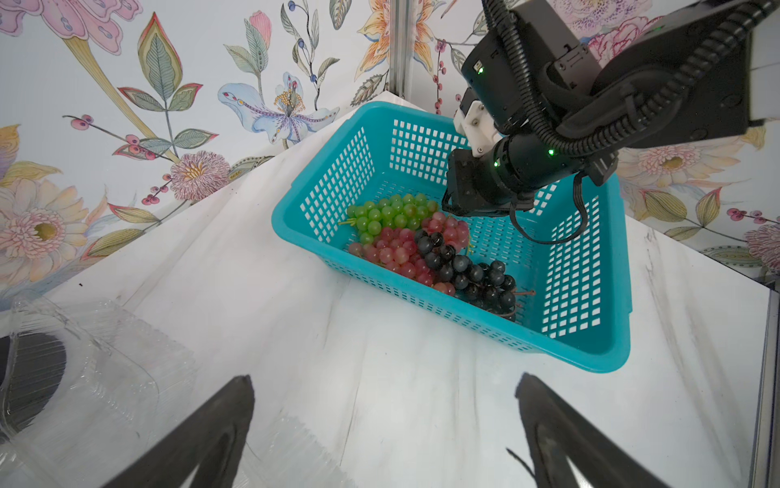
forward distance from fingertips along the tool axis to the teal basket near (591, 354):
4.1 inches
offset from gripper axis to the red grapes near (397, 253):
0.5 inches to the right, 3.1 inches down
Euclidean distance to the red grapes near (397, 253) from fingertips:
9.5 inches
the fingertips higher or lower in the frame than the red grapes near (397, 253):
lower
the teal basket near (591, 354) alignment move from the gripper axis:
6.9 inches to the right, 3.9 inches down
